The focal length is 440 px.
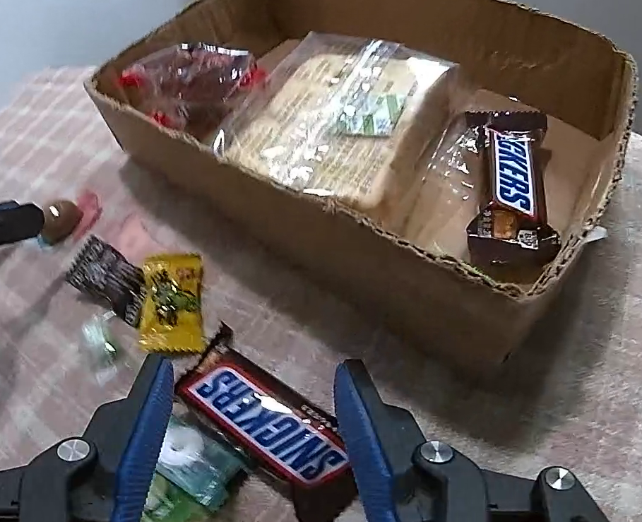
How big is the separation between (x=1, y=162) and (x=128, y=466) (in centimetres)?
36.3

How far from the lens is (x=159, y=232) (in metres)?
0.216

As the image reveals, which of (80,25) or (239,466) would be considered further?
(80,25)

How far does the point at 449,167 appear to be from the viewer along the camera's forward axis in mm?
205

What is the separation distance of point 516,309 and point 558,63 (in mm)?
167

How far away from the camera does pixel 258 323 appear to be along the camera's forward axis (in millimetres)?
176

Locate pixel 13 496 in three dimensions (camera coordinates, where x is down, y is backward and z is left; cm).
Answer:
(4.2, -5.4, 5.2)

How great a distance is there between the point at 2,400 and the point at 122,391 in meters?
0.072

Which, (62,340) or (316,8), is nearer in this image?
(62,340)

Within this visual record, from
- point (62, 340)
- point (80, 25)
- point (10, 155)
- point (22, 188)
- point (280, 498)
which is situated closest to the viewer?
point (280, 498)

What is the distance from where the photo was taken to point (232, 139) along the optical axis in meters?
0.189

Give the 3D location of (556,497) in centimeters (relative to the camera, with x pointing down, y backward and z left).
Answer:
(4.3, -6.4, -4.6)

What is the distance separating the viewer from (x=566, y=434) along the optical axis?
0.425 feet

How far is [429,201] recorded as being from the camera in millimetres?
195

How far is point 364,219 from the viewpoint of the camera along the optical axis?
0.114 meters

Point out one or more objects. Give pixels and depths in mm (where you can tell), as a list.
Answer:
- dark wrapper (107, 279): 189 mm
- clear cracker pack (332, 122)
- yellow candy (171, 300): 179 mm
- cardboard box (388, 235): 111 mm
- red-wrapped snack (198, 87): 199 mm

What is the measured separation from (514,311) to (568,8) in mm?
616

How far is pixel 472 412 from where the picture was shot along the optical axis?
142 mm
